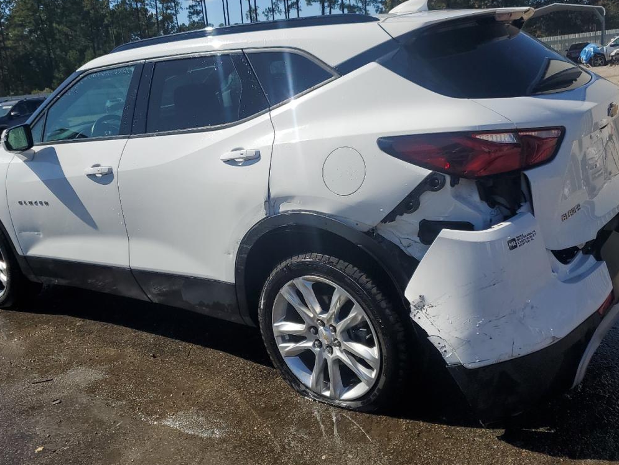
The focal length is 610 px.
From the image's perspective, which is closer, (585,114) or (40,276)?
(585,114)

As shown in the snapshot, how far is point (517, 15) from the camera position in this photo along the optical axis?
3066 millimetres

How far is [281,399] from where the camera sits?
3.22 metres

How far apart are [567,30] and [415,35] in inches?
3130

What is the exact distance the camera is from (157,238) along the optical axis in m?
3.49

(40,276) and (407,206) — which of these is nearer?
(407,206)

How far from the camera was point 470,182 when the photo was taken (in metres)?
2.42

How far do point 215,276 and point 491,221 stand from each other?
152 cm

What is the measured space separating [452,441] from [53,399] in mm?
2178

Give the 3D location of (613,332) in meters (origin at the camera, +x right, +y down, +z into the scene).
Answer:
(1.78, 0.58, 3.68)

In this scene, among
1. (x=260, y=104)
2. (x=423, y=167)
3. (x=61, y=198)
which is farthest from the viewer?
(x=61, y=198)

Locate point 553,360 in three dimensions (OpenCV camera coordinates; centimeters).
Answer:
(94, 49, 243)

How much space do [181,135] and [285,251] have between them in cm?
91

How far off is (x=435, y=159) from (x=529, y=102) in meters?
0.48

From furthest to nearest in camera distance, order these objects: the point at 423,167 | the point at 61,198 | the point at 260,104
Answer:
the point at 61,198 > the point at 260,104 > the point at 423,167

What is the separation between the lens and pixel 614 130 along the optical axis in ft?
10.0

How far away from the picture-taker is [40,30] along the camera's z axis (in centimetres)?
7714

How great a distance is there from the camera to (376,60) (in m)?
2.76

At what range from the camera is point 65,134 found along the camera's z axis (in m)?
4.05

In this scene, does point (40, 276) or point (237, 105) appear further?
point (40, 276)

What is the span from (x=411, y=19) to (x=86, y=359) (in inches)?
112

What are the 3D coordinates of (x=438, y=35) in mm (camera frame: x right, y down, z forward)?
(591, -906, 2800)

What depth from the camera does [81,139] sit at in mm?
3893
